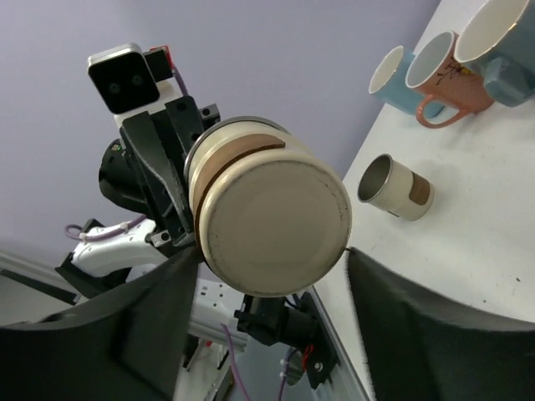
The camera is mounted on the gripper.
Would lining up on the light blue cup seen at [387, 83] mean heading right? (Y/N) Y.
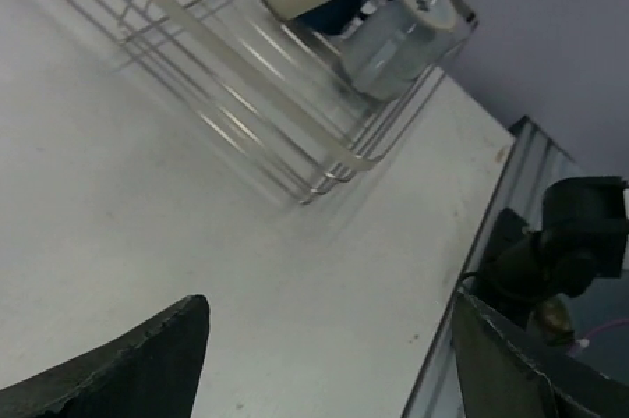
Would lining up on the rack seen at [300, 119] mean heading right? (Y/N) N.
